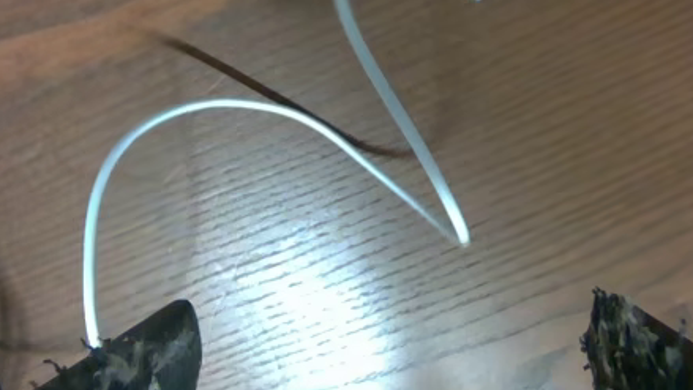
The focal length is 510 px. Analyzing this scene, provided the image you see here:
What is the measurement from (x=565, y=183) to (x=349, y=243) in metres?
0.090

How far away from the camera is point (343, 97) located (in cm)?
18.7

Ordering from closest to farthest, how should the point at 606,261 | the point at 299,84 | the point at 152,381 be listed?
the point at 152,381, the point at 299,84, the point at 606,261

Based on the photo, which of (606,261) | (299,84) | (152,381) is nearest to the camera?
(152,381)

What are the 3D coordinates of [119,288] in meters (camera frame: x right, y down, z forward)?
(-0.089, 0.037, 0.211)

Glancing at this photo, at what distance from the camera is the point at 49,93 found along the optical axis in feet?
0.607

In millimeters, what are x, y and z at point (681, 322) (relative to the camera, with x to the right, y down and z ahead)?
(153, 59, 225)

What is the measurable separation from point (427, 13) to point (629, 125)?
0.302 feet

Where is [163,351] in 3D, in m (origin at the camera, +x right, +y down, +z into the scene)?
(-0.029, 0.024, 0.084)

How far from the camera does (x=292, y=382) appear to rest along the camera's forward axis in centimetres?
22.8

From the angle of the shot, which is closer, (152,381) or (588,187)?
(152,381)

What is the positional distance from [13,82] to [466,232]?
0.174 metres

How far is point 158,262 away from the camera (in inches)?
8.18

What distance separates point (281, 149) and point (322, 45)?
4.1 centimetres

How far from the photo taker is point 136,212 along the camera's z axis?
7.89 inches

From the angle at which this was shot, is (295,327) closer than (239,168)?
No

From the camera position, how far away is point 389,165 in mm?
197

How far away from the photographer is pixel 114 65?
0.182 metres

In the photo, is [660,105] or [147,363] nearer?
[147,363]

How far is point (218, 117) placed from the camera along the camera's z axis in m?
0.189

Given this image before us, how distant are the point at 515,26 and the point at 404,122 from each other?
53 millimetres

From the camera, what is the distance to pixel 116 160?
0.193m

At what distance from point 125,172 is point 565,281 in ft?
0.600
